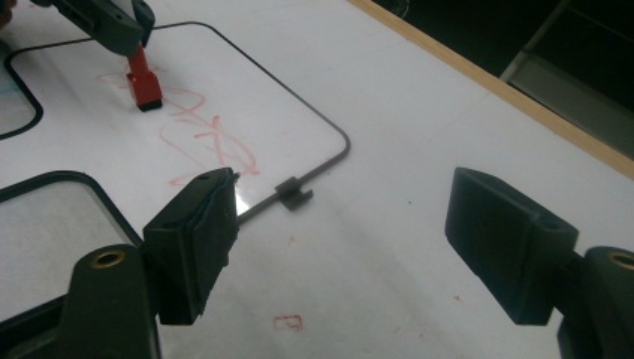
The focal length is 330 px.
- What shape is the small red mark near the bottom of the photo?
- It is roughly a rectangle.
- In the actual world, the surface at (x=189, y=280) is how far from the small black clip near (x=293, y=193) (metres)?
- 0.136 m.
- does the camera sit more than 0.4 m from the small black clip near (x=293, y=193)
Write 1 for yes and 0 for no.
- 0
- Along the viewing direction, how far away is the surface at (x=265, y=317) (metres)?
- 0.156 m.
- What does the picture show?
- Dark gripper fingers are above a white surface with a dark-rimmed clear panel, red scribbles, and another gripper holding a red object with a black end.
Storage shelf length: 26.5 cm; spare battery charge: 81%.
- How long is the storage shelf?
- The storage shelf is 26.5 cm long.
